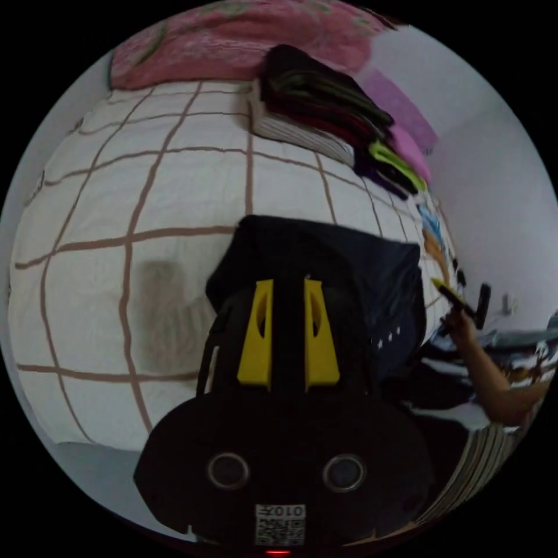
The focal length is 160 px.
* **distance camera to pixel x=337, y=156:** 39.0 centimetres
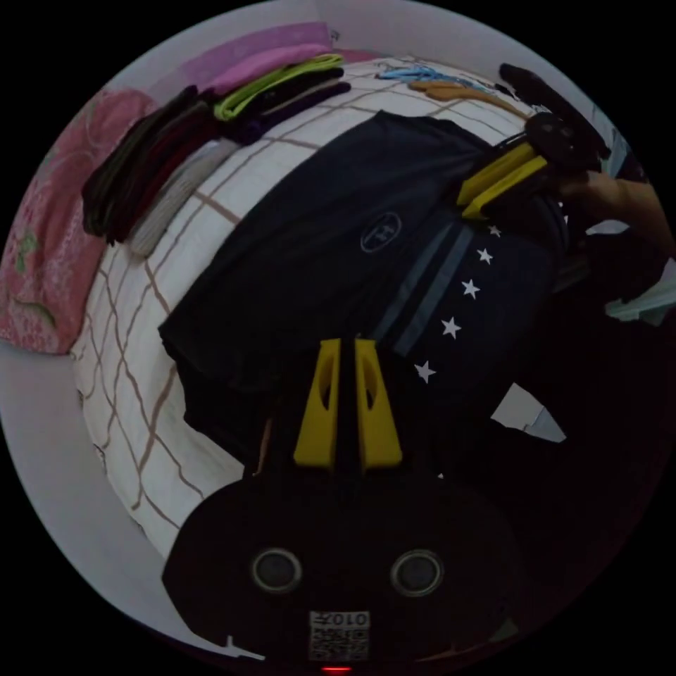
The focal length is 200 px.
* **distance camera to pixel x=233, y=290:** 22.4 centimetres
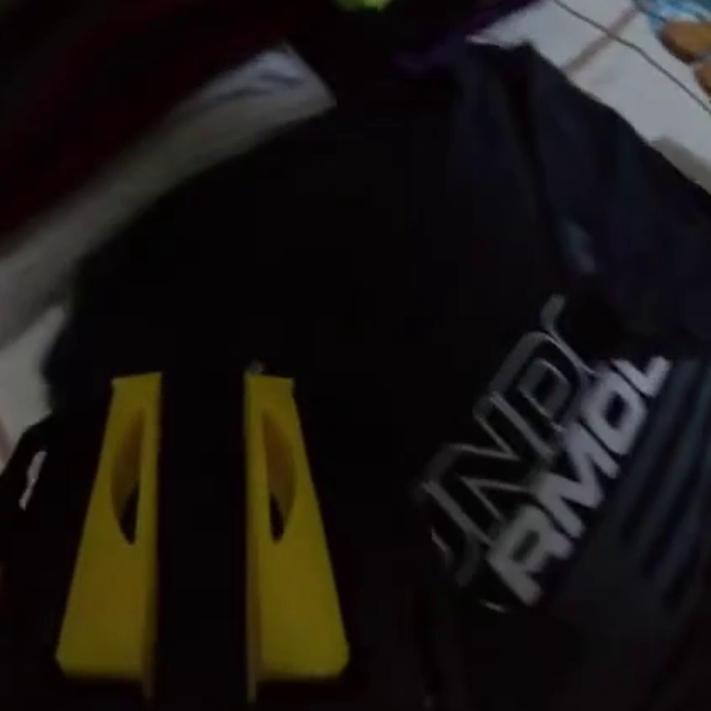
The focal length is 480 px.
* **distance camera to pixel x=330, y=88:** 35.1 centimetres
